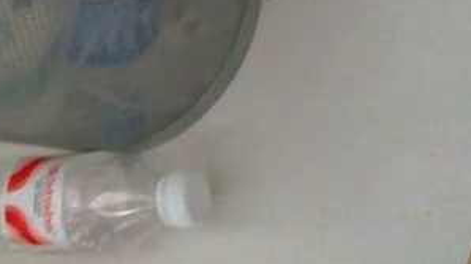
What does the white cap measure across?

about 3.1 cm

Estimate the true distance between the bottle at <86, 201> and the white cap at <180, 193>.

about 5.9 cm

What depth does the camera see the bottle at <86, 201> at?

about 35.6 cm

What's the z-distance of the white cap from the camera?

about 33.2 cm

